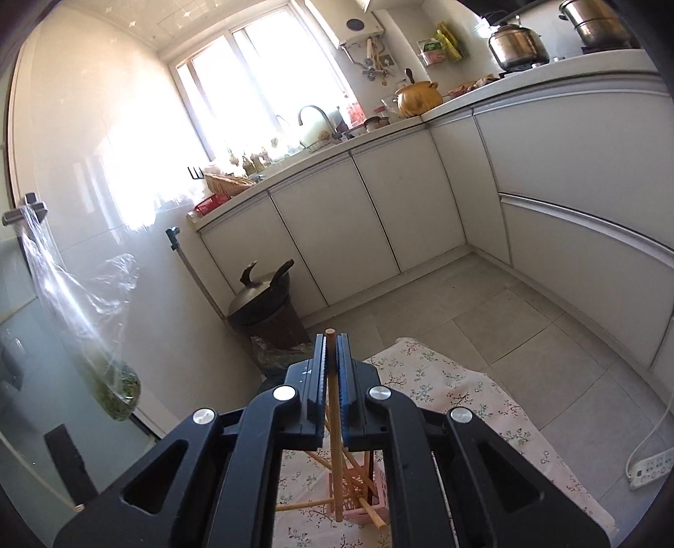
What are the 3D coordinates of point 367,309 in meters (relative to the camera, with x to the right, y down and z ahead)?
(0.176, 0.156, 1.311)

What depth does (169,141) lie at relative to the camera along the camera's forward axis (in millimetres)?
1074

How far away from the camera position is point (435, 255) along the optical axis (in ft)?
4.132

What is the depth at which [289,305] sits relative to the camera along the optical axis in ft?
3.625

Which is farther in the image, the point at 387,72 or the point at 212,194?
the point at 387,72

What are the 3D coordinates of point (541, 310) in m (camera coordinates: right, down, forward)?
(0.770, 0.116, 0.721)

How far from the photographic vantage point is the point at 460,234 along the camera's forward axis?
1.221 metres

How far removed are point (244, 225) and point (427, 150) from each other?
0.920 meters

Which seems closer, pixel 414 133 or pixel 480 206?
pixel 480 206

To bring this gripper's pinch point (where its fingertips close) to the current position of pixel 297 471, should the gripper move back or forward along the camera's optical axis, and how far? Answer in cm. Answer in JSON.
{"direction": "forward", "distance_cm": 26.7}

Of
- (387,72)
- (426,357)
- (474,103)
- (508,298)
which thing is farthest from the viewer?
(387,72)

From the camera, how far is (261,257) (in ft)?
3.918

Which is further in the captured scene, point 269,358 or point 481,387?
point 269,358

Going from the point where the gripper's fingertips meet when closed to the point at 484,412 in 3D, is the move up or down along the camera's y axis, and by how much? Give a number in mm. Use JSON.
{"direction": "down", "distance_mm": 191}

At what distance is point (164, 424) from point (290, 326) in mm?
715

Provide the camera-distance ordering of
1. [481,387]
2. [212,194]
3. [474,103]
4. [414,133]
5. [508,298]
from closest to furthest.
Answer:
[481,387] < [474,103] < [508,298] < [414,133] < [212,194]

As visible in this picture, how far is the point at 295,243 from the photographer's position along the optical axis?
3.876ft

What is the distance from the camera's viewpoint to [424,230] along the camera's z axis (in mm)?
1201

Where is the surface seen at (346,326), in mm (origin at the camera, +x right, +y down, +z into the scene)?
(70, 235, 1260)

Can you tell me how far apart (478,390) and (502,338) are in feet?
1.538

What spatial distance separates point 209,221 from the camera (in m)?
1.098

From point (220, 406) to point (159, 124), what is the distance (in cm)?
141.6

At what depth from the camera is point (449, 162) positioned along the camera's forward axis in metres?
1.005

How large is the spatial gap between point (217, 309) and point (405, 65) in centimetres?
176.8

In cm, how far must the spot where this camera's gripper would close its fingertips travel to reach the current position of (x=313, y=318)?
123.2

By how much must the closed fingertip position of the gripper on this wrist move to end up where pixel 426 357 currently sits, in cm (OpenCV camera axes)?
(20.5, 13.5, 39.6)

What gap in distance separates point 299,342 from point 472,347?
2.364 ft
